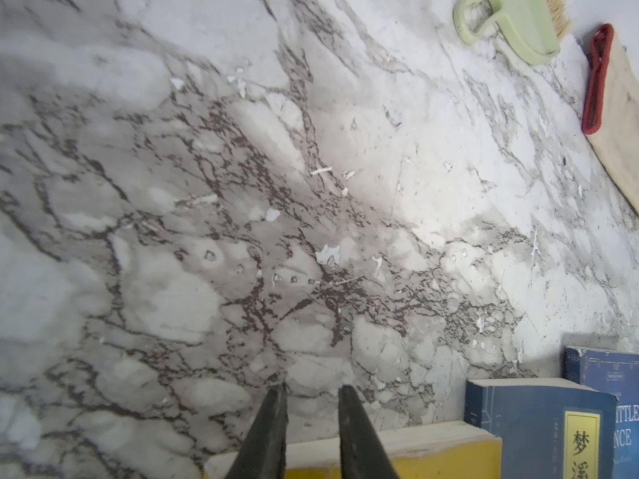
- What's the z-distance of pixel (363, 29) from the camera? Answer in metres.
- Roughly 0.136 m from the viewpoint.
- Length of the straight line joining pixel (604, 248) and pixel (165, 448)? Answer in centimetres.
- Best guess: 41.3 cm.
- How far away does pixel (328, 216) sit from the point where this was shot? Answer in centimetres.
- The depth is 11.9 cm.
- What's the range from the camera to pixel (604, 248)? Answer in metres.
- Estimated at 0.299 m.
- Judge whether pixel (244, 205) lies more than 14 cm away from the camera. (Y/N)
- N
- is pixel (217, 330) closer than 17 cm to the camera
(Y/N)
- Y
